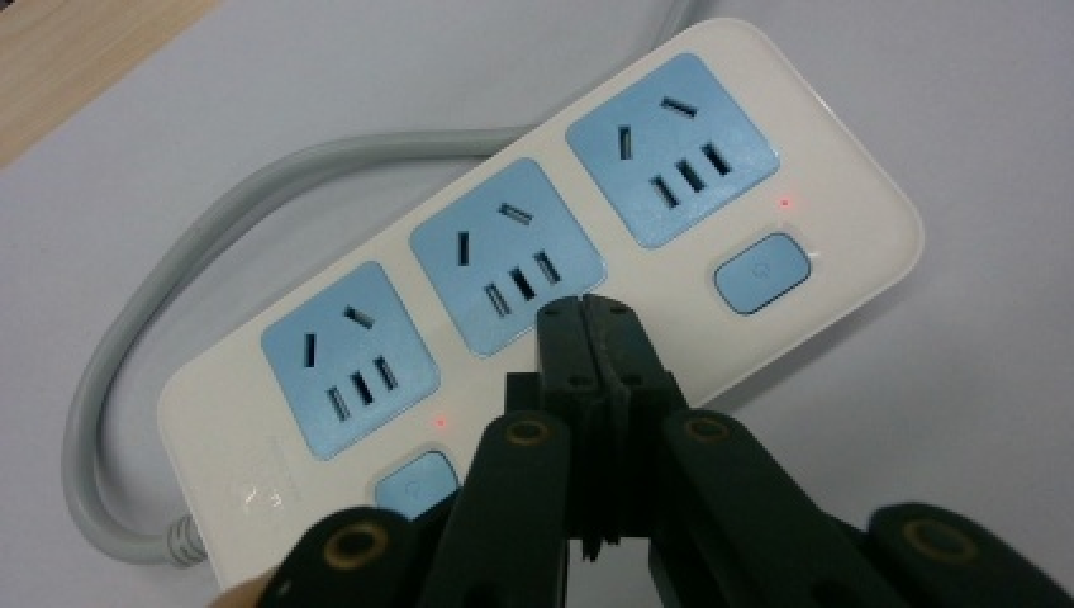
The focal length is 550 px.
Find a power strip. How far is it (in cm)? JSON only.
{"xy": [695, 201], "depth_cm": 11.5}
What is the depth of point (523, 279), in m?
0.119
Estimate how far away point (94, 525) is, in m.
0.144
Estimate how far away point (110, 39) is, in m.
0.223
